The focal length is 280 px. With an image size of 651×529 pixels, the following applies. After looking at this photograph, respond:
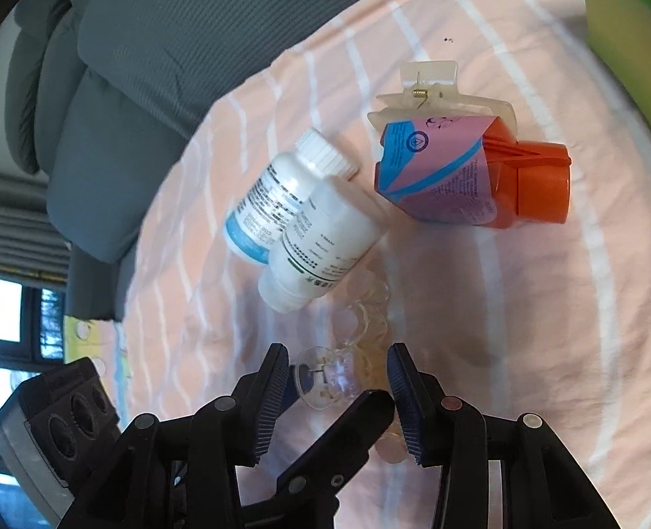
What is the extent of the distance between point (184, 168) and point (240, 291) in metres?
0.267

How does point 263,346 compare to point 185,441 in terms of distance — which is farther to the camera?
point 263,346

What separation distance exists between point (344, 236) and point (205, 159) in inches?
10.85

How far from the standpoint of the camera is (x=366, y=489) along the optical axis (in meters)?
0.128

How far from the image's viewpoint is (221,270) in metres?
0.261

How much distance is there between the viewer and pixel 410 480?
113 millimetres

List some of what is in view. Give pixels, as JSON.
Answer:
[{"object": "cloth", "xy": [562, 64]}]

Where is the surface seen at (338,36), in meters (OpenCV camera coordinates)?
(0.010, -0.231, 0.216)

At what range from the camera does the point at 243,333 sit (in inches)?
9.15

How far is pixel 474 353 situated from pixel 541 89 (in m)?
0.151

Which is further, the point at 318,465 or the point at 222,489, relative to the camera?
the point at 318,465

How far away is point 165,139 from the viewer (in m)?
0.378

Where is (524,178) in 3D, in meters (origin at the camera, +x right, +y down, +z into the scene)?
(0.069, -0.031, 0.077)

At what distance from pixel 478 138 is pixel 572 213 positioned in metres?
0.060

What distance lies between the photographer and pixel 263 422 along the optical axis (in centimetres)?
7.7

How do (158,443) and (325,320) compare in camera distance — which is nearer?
(158,443)

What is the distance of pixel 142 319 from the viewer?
338 mm

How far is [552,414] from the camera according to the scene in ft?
0.258
